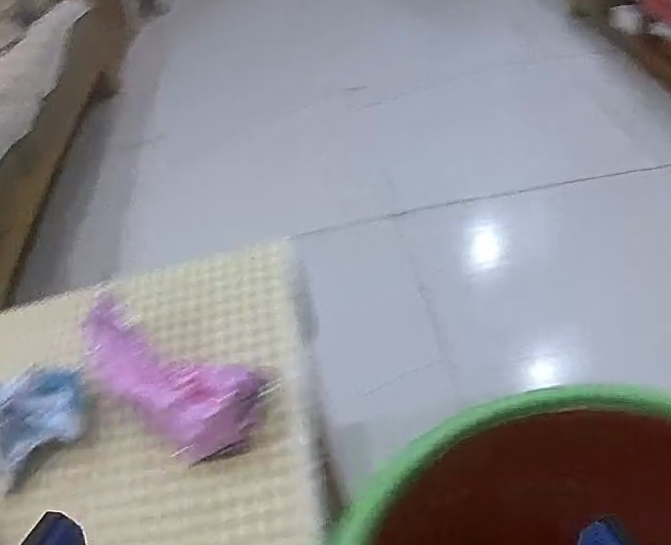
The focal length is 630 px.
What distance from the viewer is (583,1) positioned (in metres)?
1.765

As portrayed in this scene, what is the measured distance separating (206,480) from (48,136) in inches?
50.12

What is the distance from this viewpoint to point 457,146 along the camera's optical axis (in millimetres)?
1370

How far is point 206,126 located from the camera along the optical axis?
5.509 ft

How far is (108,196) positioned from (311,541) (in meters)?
1.373

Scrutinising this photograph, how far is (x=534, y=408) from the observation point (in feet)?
0.991

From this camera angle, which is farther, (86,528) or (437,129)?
(437,129)

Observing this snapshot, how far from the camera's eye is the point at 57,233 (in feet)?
4.697

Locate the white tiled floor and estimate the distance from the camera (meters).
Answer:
(432, 122), 1.476 meters

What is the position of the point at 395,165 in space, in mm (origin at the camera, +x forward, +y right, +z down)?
(1357, 129, -235)

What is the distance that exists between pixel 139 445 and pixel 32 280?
1.110 meters

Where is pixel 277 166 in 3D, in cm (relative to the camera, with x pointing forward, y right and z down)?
(144.0, -13.2, -24.7)

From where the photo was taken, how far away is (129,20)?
2.467 meters

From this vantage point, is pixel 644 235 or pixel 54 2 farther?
pixel 54 2

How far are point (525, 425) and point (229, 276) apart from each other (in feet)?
0.795

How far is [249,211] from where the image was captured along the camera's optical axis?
132.9 centimetres

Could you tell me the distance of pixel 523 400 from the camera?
0.303 meters

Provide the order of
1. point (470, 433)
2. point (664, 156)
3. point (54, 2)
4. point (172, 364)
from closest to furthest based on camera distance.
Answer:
point (470, 433) → point (172, 364) → point (664, 156) → point (54, 2)
